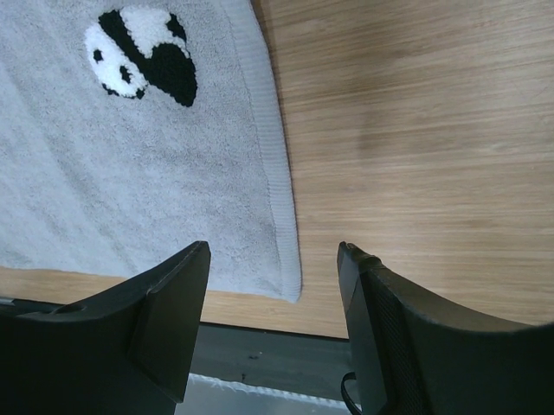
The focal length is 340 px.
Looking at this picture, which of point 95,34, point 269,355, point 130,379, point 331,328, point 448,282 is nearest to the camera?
point 130,379

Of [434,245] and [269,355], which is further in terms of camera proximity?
[269,355]

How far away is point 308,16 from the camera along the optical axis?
14.5 centimetres

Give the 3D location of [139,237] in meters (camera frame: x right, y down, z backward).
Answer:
(-0.116, 0.025, -0.282)

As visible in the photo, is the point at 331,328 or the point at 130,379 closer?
the point at 130,379

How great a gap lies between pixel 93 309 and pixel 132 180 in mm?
187

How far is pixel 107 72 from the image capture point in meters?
0.19

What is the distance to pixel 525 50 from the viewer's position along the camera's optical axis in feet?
0.43

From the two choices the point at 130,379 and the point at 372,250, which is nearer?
the point at 130,379

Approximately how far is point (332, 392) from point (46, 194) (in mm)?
329

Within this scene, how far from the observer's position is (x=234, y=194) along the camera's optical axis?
22.1 centimetres

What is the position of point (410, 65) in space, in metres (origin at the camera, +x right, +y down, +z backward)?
(0.057, -0.061, -0.145)

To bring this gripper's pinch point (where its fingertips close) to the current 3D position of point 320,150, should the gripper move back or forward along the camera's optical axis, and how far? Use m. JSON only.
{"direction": "forward", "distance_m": 0.033}

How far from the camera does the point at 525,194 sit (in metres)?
0.17

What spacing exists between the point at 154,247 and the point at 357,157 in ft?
0.62

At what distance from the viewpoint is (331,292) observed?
10.01 inches

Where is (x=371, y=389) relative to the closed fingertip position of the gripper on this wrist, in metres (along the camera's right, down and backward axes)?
(0.030, 0.036, 0.051)

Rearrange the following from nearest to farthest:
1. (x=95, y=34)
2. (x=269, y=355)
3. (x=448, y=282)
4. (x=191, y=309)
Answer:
(x=191, y=309) → (x=95, y=34) → (x=448, y=282) → (x=269, y=355)

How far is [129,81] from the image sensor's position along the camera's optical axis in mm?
190

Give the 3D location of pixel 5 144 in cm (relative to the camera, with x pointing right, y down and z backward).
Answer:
(-21.0, -4.8, -25.8)

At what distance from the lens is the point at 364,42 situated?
0.14 metres

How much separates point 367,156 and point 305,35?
0.218 ft

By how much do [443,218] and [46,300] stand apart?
0.47m

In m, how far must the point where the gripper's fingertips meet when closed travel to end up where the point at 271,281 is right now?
0.12

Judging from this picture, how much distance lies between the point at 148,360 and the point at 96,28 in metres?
0.17

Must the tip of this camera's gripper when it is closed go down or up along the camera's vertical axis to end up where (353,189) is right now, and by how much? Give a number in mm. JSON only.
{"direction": "up", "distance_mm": 28}

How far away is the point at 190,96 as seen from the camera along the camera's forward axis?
18.5cm
